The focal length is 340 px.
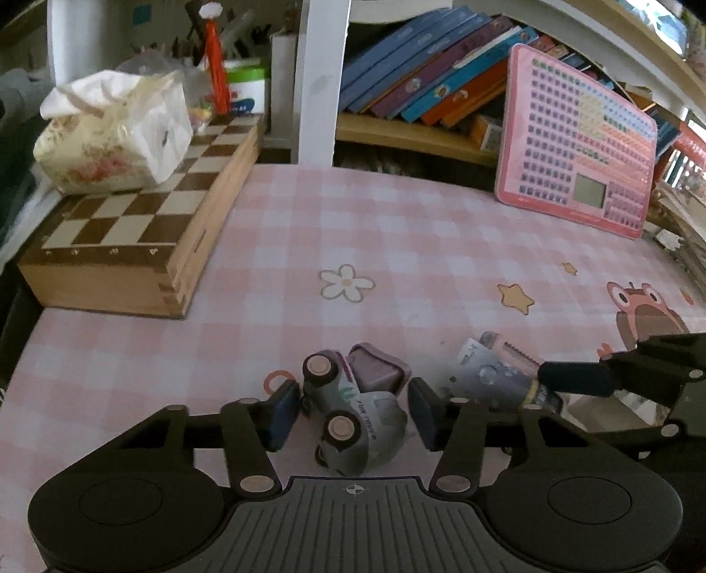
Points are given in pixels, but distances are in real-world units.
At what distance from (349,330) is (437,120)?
1.128 ft

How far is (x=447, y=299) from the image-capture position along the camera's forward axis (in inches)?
9.45

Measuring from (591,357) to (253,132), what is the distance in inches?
15.35

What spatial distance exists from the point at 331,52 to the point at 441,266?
9.34 inches

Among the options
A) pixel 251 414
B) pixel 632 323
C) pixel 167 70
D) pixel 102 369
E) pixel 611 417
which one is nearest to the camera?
pixel 251 414

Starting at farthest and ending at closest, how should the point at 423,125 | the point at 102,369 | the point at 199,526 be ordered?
the point at 423,125, the point at 102,369, the point at 199,526

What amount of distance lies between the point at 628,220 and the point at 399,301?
1.465ft

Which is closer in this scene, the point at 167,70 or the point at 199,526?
the point at 199,526

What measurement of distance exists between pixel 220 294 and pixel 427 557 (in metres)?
0.207

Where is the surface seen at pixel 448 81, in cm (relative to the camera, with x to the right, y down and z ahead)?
(12.2, -26.8, 36.4)

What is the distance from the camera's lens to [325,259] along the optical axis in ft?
0.829

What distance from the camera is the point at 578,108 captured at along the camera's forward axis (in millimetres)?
323

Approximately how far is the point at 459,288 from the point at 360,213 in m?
0.115

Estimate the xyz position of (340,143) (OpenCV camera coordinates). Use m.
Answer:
(-0.016, -0.187, 0.411)

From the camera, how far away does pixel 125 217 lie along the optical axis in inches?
7.42

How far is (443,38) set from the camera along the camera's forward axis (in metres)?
0.326

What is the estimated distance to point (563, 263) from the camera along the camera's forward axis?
0.303m

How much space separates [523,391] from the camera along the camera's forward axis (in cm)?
15.5

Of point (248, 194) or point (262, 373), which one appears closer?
point (262, 373)

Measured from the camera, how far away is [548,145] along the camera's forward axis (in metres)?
0.342

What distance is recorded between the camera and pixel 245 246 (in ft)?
0.827

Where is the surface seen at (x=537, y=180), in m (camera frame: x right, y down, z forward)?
(0.229, -0.136, 0.358)

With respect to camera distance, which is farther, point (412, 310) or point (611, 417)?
point (412, 310)
